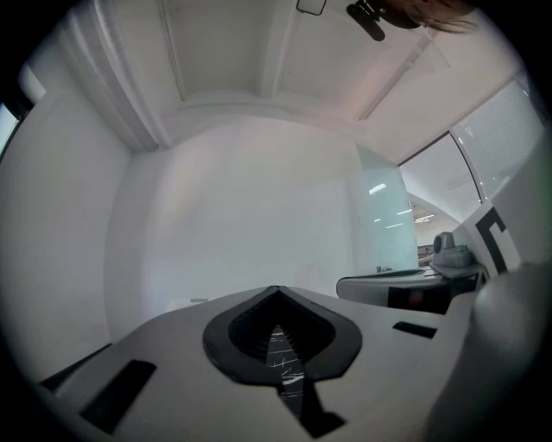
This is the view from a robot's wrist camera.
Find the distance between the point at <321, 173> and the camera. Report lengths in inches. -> Maybe 43.0 inches.
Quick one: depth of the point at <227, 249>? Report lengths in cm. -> That's 82.8 centimeters.
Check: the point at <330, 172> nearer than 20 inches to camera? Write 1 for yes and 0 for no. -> 0
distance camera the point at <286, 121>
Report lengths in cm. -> Depth: 119.6 centimeters.
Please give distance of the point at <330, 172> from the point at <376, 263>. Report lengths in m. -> Roughly 0.948 meters in a straight line.
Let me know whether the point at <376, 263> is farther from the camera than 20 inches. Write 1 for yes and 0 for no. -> 1
